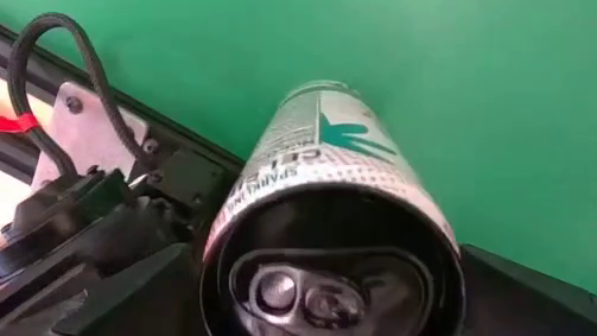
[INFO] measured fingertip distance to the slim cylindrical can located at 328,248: 3.0 cm
